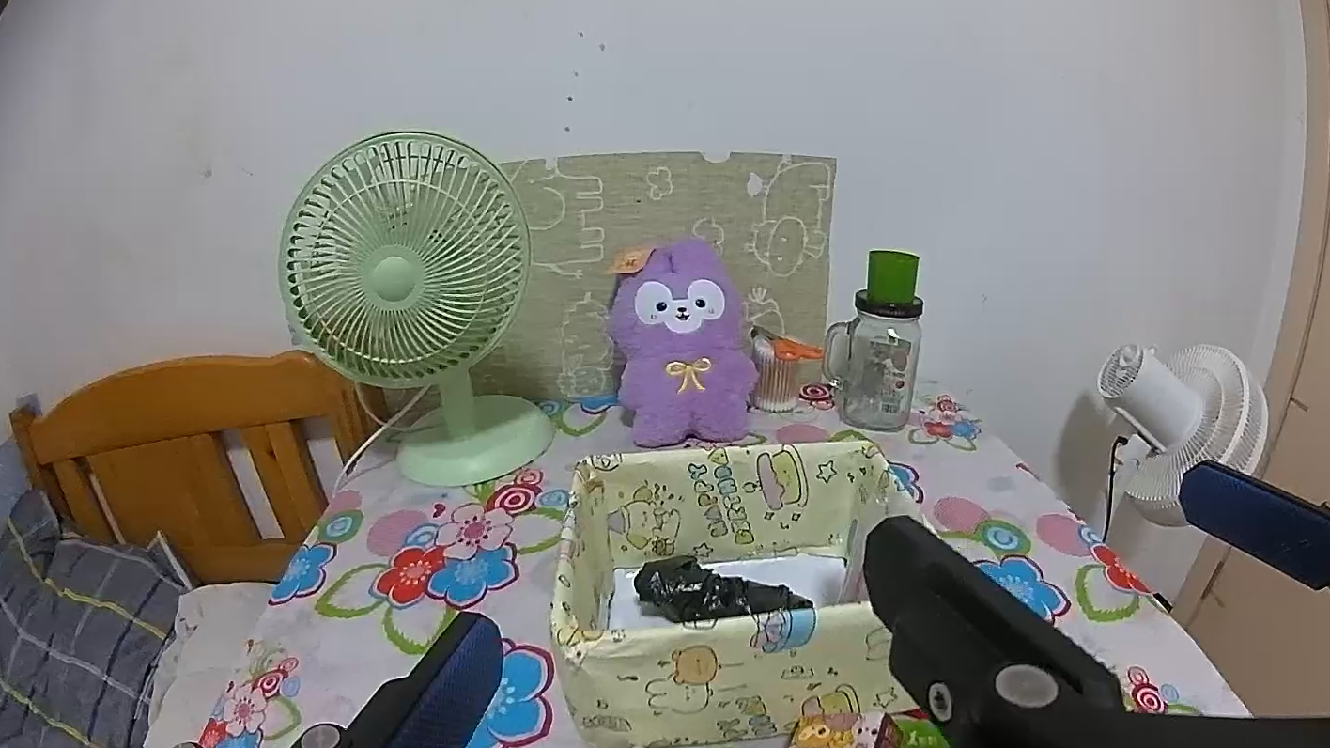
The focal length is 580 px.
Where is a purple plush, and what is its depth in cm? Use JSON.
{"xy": [682, 351], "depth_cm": 55.4}
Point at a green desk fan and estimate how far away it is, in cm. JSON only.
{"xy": [409, 276], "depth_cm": 36.7}
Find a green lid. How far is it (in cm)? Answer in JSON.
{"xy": [892, 275], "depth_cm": 54.3}
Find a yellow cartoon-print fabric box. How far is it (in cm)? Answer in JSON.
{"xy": [715, 671], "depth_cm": 24.4}
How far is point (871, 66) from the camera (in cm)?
55.0
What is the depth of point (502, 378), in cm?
65.3
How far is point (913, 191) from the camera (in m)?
0.634
